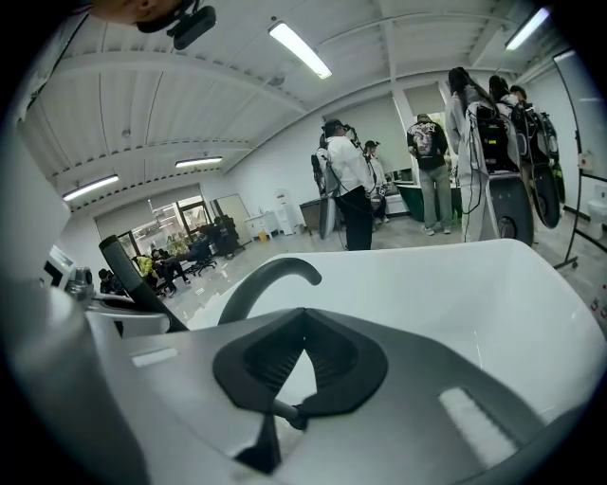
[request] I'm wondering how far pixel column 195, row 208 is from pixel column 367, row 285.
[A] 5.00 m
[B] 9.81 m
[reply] A
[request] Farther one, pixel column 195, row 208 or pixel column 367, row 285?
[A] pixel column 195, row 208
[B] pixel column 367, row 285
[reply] A
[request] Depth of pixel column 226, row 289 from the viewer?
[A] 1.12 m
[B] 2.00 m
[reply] B
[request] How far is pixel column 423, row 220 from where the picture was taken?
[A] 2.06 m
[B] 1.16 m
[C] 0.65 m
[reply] A
